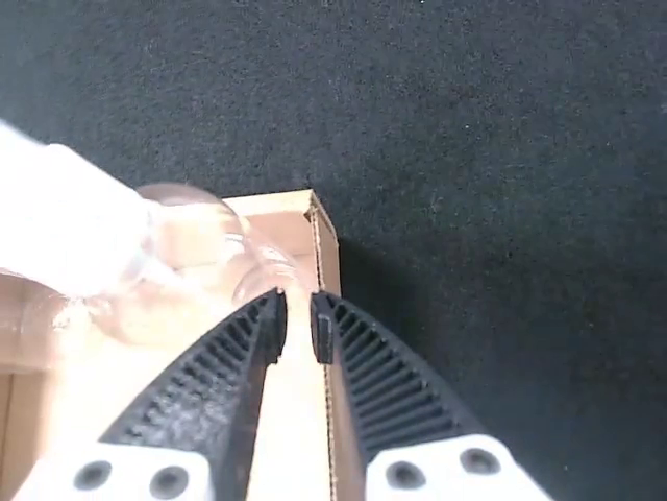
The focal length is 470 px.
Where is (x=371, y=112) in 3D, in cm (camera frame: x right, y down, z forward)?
(1.9, -5.8, 20.7)

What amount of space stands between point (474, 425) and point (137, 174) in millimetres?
195

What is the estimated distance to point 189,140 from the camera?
22.5 cm

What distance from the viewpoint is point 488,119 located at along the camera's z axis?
19.5 cm

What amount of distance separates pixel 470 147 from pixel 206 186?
11.7cm

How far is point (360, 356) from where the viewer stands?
4.09 inches

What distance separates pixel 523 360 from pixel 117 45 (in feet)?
0.80

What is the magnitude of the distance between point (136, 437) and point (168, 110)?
186 mm

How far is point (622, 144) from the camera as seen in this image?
0.593 feet

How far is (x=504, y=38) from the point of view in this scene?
202 mm

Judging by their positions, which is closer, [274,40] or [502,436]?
[502,436]

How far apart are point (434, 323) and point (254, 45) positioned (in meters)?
0.15

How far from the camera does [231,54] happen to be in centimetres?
23.1

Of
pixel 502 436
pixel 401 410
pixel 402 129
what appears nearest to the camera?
pixel 401 410

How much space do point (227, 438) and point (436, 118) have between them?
160 mm

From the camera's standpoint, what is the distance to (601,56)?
191 mm

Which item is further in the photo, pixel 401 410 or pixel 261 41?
pixel 261 41

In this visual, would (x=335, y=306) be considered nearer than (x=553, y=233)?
Yes

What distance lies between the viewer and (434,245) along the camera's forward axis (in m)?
0.19

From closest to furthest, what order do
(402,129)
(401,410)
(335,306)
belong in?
(401,410), (335,306), (402,129)

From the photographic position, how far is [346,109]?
0.690 feet

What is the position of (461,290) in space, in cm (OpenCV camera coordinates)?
(5.1, 1.7, 18.1)

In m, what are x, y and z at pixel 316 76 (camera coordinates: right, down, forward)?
(-0.005, -0.078, 0.218)
